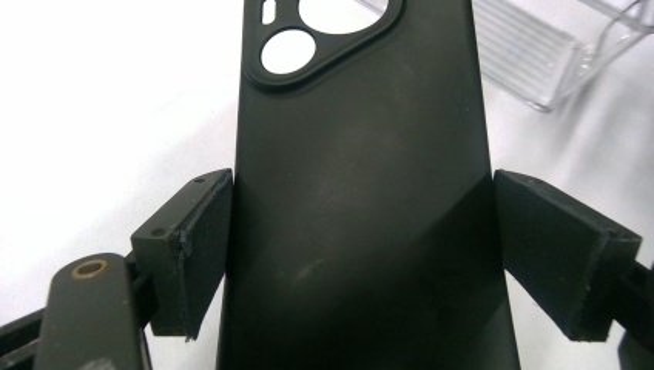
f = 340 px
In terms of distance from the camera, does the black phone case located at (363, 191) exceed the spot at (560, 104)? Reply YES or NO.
NO
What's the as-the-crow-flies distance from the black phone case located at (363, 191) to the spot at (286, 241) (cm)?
2.3
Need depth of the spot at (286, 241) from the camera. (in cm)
8.3
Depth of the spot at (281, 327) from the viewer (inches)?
3.1
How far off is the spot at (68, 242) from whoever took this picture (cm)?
15.8
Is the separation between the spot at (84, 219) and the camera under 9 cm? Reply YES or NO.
NO
